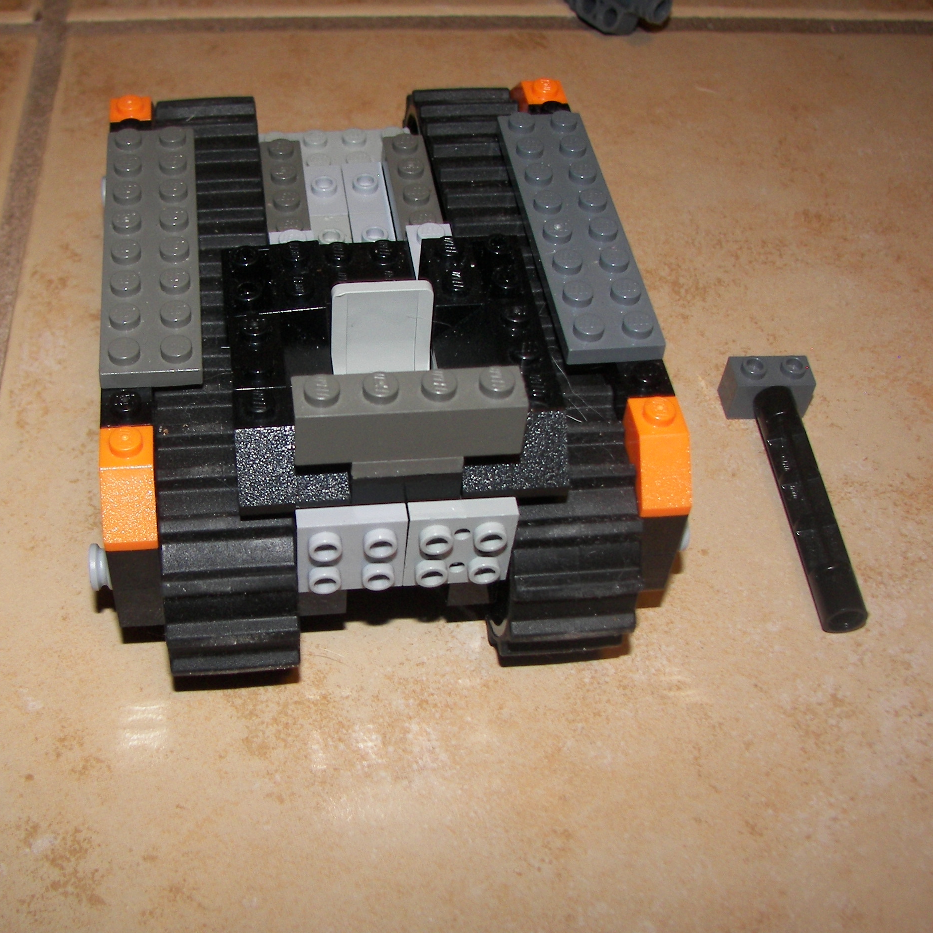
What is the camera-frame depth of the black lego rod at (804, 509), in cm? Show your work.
Opposite edges: (770, 387), (848, 631)
Real span parallel to the image plane ≈ 4.8 cm
Span in the image = sqrt((848 - 770)^2 + (631 - 387)^2) = 256 px
Focal length ≈ 1340 px
Distance from the camera = focal length * real span / span in the image = 1340 * 4.8 / 256 = 25.1 cm
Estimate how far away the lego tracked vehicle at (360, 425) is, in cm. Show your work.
Opposite edges: (249, 100), (249, 672)
Real span parallel to the image plane ≈ 10.4 cm
Span in the image = 672 - 100 = 572 px
Distance from the camera = focal length * real span / span in the image = 1340 * 10.4 / 572 = 24.4 cm
